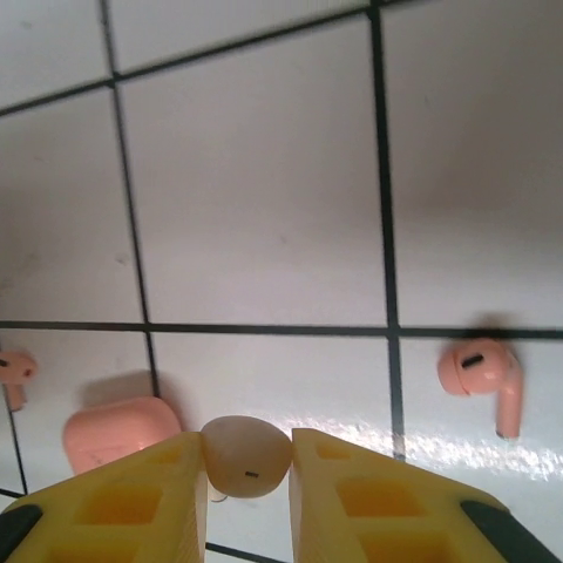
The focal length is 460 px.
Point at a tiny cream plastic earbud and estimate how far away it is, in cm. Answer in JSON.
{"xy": [245, 450], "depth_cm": 8.5}
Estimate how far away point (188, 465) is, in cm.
7.5
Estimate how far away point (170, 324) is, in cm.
19.1
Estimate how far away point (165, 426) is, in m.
0.186
